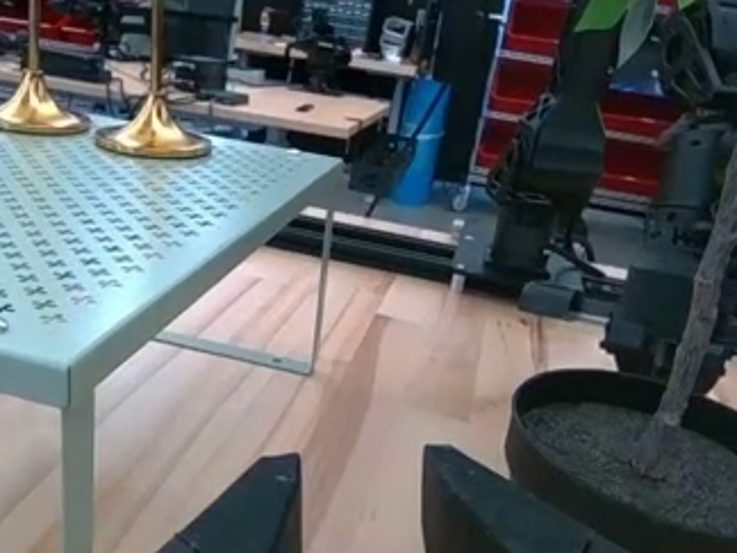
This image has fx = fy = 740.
After exchanging the positions of the dark stem near (735,196) and the gold candlestick near (148,139), would the camera see the gold candlestick near (148,139) as the more distant of the two?
Options: no | yes
no

If the true camera distance of the dark stem near (735,196) were mistakenly recorded as the distance of the gold candlestick near (148,139), would the recorded value for the gold candlestick near (148,139) be too high or too low?
Options: too low | too high
too low

Suppose this picture is shown in an ordinary, unmirrored preview. Does the gold candlestick near (148,139) appear on the right or left side of the dark stem near (735,196)?
Options: right | left
left

To help someone find the dark stem near (735,196), should I tell them to look left of the gold candlestick near (148,139) in the image?
Options: no | yes
no

